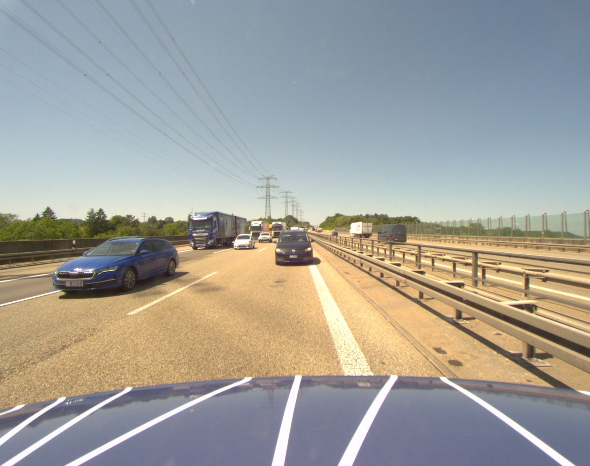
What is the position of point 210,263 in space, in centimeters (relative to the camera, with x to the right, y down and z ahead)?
(-478, 171, 1607)

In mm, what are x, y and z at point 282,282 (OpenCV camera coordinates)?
(-412, 1623, 9287)

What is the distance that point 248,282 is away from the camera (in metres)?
9.48

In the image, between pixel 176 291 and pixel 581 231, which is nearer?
pixel 176 291

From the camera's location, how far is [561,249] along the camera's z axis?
25305mm

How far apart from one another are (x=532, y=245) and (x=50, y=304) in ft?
122

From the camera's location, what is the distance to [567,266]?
13845mm

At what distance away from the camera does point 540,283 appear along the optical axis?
16.8 feet

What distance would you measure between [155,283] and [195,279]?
4.34 ft

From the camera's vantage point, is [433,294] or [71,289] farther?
[71,289]

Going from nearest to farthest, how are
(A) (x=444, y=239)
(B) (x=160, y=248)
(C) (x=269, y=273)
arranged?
(B) (x=160, y=248)
(C) (x=269, y=273)
(A) (x=444, y=239)

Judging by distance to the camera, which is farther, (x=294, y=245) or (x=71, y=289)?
(x=294, y=245)

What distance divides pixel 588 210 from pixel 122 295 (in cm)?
3288

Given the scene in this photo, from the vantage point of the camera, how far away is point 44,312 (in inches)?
251

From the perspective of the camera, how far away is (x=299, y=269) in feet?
40.1

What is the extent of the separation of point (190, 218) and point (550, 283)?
91.6ft

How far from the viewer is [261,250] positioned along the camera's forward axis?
25.4m

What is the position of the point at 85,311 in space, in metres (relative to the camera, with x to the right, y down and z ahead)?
(-4.76, 1.78, 6.49)

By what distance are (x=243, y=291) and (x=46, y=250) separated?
61.2 feet

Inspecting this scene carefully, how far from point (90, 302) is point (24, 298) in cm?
251

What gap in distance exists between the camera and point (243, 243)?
26.7 m

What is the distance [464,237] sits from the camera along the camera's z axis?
40387 millimetres

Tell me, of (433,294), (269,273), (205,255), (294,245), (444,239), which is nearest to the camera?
(433,294)
